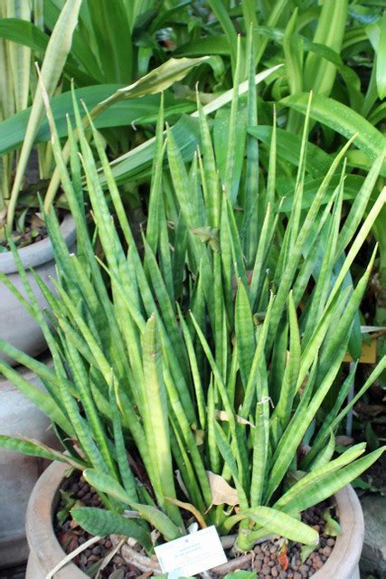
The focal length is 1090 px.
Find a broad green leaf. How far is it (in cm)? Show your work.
Location: (110, 525)
Edges: (71, 511), (150, 538)
Apparent size = √((150 - 71)² + (538 - 511)²) = 83 px
Actual size ≈ 10.7 cm
Depth = focal length · actual size / apparent size = 1090 · 10.7 / 83 = 140.5 cm
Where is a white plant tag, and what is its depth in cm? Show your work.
Location: (192, 554)
Edges: (159, 563), (221, 545)
Apparent size = √((221 - 159)² + (563 - 545)²) = 65 px
Actual size ≈ 8.8 cm
Depth = focal length · actual size / apparent size = 1090 · 8.8 / 65 = 147.6 cm
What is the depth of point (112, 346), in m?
1.571
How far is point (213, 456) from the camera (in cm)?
152.3
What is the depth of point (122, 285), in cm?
143.9
